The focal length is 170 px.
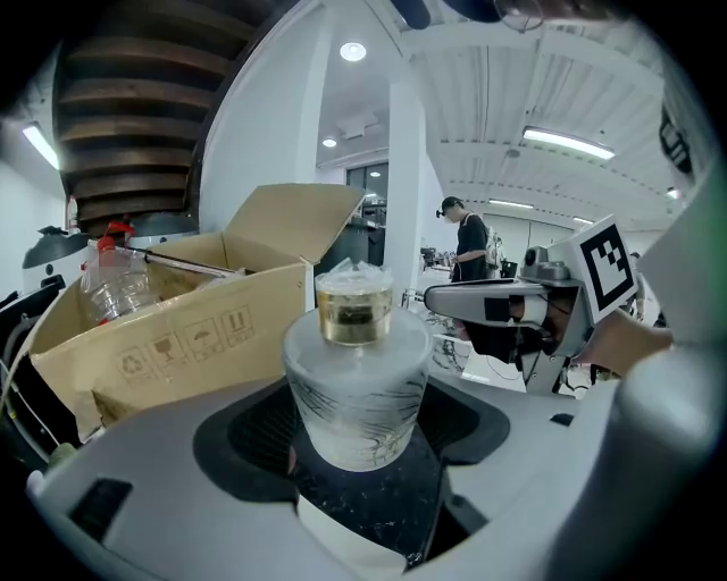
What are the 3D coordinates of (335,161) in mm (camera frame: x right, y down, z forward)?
(-1088, -5275, 6045)

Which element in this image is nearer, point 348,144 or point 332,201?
point 332,201

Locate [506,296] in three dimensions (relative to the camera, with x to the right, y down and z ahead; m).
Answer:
(0.113, 0.006, 0.112)

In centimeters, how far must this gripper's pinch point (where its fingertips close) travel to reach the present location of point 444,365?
78.6

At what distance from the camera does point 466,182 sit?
11.830ft

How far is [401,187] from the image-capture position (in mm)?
1158

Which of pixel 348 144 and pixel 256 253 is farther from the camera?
pixel 348 144

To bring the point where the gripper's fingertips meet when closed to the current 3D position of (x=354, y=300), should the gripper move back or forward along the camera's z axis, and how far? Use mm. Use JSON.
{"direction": "back", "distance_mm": 53}

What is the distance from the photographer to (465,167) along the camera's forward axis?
9.238 ft

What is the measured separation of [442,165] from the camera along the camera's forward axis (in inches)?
107.76

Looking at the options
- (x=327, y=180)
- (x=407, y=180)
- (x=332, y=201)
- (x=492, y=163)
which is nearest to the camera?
(x=332, y=201)

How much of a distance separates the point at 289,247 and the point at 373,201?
6.756 m

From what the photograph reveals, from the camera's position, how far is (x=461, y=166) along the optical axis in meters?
2.796

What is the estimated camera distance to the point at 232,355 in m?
0.255

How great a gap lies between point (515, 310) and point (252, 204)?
0.809m

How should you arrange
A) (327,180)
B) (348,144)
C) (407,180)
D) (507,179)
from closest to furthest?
1. (407,180)
2. (507,179)
3. (348,144)
4. (327,180)

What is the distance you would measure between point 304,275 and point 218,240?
1.819 feet

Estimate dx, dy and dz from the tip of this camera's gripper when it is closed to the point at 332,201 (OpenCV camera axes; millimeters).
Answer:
(-90, -296, 325)

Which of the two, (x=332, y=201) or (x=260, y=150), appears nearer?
(x=332, y=201)

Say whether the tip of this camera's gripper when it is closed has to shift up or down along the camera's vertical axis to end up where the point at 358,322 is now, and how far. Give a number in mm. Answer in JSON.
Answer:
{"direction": "up", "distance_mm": 42}

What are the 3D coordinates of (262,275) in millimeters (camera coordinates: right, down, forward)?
(-168, -25, 267)

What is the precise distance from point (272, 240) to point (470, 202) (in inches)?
253.32

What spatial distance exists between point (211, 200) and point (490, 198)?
6.075 metres

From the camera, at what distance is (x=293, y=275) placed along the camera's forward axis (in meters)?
0.326

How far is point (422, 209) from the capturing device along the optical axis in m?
1.220

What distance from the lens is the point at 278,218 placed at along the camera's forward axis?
47.5 cm

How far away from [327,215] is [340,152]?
7.490 m
